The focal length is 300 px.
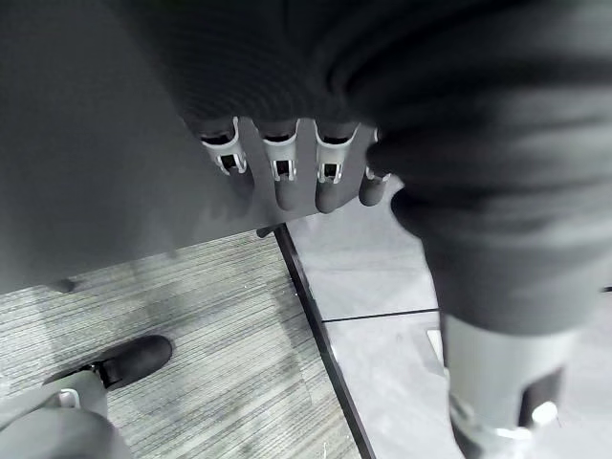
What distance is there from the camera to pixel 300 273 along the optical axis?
74.5 cm

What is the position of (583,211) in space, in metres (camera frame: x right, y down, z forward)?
(0.047, -0.006, 0.051)

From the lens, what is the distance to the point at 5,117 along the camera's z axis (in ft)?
0.441

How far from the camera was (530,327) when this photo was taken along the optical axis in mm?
66

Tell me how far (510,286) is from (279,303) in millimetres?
665

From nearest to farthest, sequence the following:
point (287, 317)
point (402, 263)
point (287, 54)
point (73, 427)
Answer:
point (287, 54), point (73, 427), point (402, 263), point (287, 317)

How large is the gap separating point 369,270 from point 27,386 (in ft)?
1.959

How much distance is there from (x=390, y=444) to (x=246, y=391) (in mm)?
346

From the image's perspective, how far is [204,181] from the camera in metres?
0.194

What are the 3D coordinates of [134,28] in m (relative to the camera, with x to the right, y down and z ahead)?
(-0.039, -0.048, 0.065)

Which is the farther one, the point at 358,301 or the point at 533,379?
the point at 358,301

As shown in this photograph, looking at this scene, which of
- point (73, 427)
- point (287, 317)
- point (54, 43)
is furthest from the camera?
point (287, 317)

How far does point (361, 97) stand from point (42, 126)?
164mm

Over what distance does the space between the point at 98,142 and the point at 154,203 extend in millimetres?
61

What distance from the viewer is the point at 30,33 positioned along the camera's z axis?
10.6cm

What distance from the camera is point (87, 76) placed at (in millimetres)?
132

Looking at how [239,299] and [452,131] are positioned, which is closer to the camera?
[452,131]

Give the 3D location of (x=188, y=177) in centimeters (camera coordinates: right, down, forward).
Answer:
(-7.9, -4.5, 19.0)

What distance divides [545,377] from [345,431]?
785 mm

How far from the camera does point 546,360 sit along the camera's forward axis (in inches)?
2.80

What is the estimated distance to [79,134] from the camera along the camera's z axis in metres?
0.155

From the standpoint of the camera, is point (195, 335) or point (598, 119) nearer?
point (598, 119)

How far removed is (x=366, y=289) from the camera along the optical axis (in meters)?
0.605
